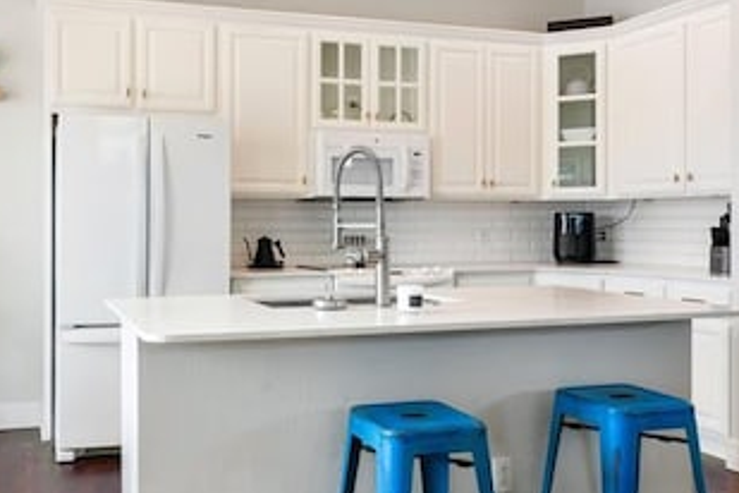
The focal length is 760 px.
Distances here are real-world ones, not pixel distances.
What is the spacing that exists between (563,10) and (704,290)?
2.44 metres

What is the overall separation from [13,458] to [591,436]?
271 cm

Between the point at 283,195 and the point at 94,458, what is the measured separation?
1.81 meters

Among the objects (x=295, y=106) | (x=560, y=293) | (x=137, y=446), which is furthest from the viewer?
(x=295, y=106)

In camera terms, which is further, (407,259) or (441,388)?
(407,259)

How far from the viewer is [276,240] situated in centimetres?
483

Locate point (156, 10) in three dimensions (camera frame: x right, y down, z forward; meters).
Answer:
(-1.19, -1.32, 4.09)

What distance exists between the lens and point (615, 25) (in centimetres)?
511

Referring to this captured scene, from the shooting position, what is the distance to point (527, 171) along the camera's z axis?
5.26 metres

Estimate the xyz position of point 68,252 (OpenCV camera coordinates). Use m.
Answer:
(-1.52, 0.03, 3.67)

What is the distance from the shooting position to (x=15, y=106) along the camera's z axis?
4100 millimetres

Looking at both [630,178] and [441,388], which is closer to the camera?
[441,388]

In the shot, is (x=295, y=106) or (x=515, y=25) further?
(x=515, y=25)

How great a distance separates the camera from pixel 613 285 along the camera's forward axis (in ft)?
15.7

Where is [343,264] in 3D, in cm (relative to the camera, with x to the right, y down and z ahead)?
(-19, 11, 492)

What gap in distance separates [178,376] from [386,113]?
299 cm

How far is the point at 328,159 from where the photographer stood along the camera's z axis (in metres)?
4.58

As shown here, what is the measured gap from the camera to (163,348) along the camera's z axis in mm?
2152

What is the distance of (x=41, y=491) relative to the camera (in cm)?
324

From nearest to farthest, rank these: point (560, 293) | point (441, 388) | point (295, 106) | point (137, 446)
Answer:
point (137, 446) → point (441, 388) → point (560, 293) → point (295, 106)

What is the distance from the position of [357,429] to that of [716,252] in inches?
120

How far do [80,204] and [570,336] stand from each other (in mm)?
2366

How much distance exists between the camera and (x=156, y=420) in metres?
2.16
